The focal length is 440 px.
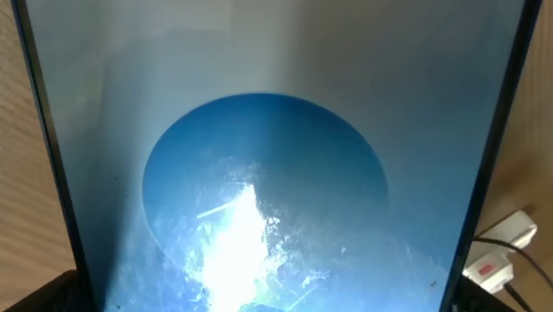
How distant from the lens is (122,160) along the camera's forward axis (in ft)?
0.252

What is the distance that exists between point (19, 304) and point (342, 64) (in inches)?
2.68

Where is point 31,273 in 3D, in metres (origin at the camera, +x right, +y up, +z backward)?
(-0.143, -0.069, -0.252)

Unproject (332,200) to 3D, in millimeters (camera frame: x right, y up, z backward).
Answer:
(10, -8, -78)

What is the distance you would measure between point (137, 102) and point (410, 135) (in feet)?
0.150

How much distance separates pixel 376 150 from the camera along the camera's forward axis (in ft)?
0.243

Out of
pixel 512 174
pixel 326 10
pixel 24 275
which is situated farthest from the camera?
pixel 512 174

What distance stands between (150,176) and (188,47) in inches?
0.97

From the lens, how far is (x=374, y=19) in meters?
0.065

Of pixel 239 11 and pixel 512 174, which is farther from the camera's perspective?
pixel 512 174

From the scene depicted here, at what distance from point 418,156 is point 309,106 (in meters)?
0.020

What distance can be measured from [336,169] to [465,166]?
0.022m

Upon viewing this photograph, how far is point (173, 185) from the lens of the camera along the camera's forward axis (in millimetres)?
79

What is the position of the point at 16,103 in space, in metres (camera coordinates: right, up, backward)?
(-0.105, 0.021, -0.172)

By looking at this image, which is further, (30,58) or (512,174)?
(512,174)

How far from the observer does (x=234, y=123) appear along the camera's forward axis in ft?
0.240

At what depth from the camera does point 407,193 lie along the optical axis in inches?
3.03

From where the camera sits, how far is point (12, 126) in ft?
0.587

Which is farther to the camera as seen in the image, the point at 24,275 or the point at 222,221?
the point at 24,275

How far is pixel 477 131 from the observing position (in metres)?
0.071

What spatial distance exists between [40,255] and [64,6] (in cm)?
22.0

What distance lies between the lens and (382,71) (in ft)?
0.223

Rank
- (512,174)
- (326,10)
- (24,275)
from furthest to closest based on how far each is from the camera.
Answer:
(512,174)
(24,275)
(326,10)
